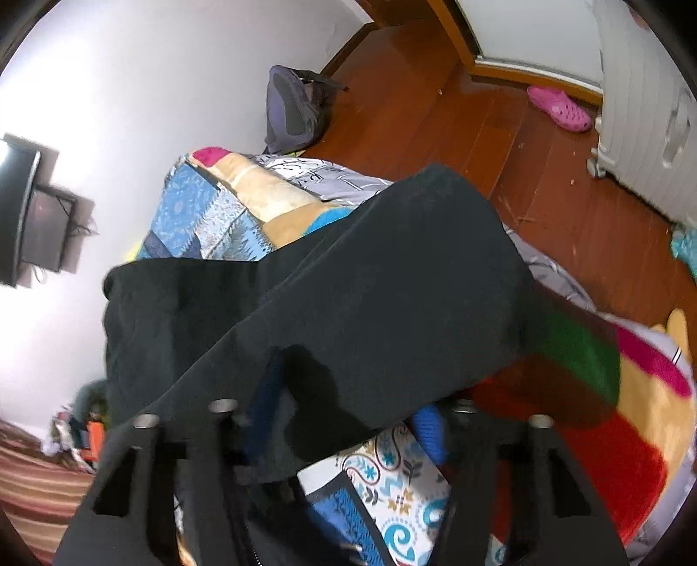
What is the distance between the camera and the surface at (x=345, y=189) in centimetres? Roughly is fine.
42
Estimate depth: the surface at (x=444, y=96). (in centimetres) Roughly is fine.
78
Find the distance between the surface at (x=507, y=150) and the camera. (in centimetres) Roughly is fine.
61
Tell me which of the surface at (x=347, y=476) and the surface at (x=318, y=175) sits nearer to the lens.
surface at (x=347, y=476)
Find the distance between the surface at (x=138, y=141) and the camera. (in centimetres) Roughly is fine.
86
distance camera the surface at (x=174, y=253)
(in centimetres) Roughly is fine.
54
